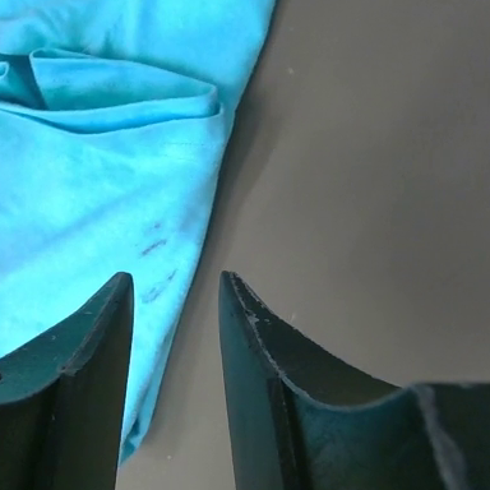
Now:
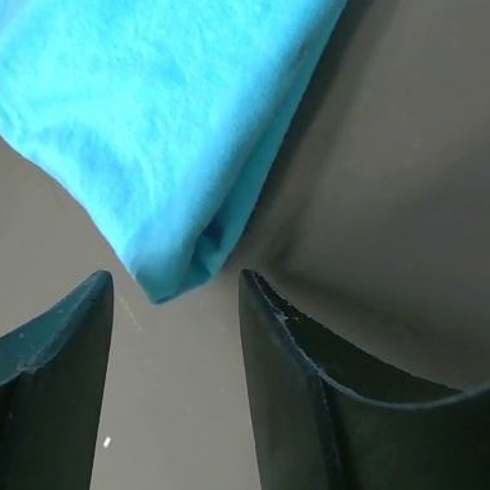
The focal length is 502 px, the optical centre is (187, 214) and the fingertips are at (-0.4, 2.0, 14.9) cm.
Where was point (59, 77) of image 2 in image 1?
[12, 329]
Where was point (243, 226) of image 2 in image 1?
[149, 420]
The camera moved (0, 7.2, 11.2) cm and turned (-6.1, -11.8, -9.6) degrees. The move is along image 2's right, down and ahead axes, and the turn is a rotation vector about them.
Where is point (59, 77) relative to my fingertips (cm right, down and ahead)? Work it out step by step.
Match in image 1: (12, 329)
Lens distortion: small
Without the rotation = (12, 329) rotated by (6.1, 11.8, 9.6) degrees = (112, 249)
Disparity in y = 249 - 77 = 172 px
Pixels from centre = 249 - 214 = 35 px
Depth = (focal length * move down - pixels from centre * move ahead) / disparity = (502 * 7.2 - 35 * 11.2) / 172 = (3614.4 - 392) / 172 = 3222.4 / 172 = 18.7 cm
Right of the camera = (x - centre x) * depth / focal length = (59 - 187) * 18.7 / 502 = -4.8 cm
Down from the camera = (y - centre y) * depth / focal length = (77 - 214) * 18.7 / 502 = -5.1 cm
Offset = (right, down, depth) - fingertips = (-4.8, -5.1, 18.7) - (-0.4, 2.0, 14.9) = (-4.4, -7.1, 3.8) cm
Is that point where the fingertips would close? no
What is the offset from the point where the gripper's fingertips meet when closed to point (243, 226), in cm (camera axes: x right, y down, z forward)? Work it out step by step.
Match in image 1: (149, 420)
Lens distortion: small
Without the rotation = (149, 420) rotated by (6.1, 11.8, 9.6) degrees = (224, 360)
Disparity in y = 360 - 226 = 134 px
Pixels from centre = 360 - 214 = 146 px
Depth = (focal length * move down - pixels from centre * move ahead) / disparity = (502 * 7.2 - 146 * 11.2) / 134 = (3614.4 - 1635.2) / 134 = 1979.2 / 134 = 14.8 cm
Right of the camera = (x - centre x) * depth / focal length = (243 - 187) * 14.8 / 502 = 1.7 cm
Down from the camera = (y - centre y) * depth / focal length = (226 - 214) * 14.8 / 502 = 0.4 cm
Offset = (right, down, depth) - fingertips = (1.7, 0.4, 14.8) - (-0.4, 2.0, 14.9) = (2.1, -1.6, -0.1) cm
Is that point where the fingertips would close? maybe
